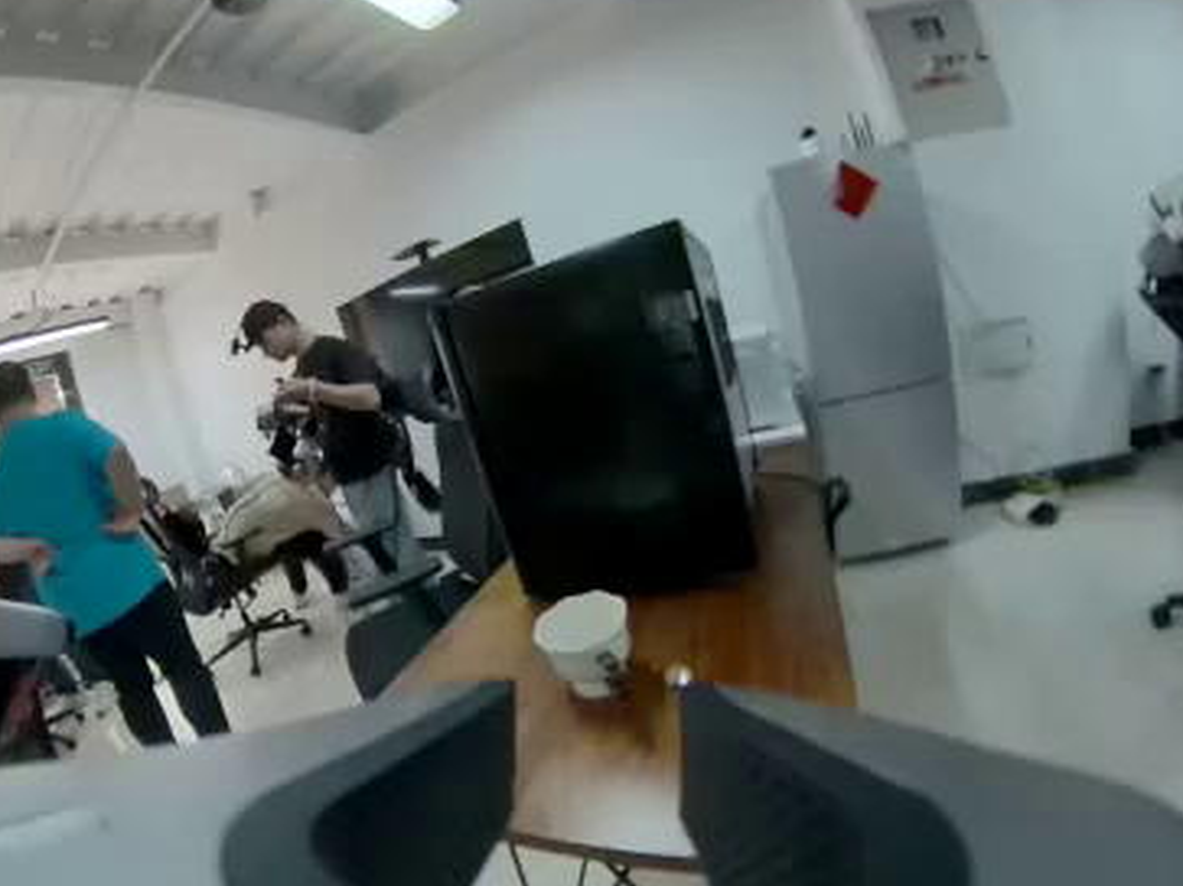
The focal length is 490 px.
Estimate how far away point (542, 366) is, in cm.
62.3
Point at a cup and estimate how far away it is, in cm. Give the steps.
Location: (578, 630)
Edges: (576, 597), (593, 699)
Apparent span = √((593 − 576)² + (699 − 597)²) = 103 px
Physical span ≈ 11.7 cm
Depth = focal length × physical span / apparent span = 490 × 11.7 / 103 = 55.7 cm
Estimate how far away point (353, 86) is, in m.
2.173
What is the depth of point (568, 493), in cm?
67.1
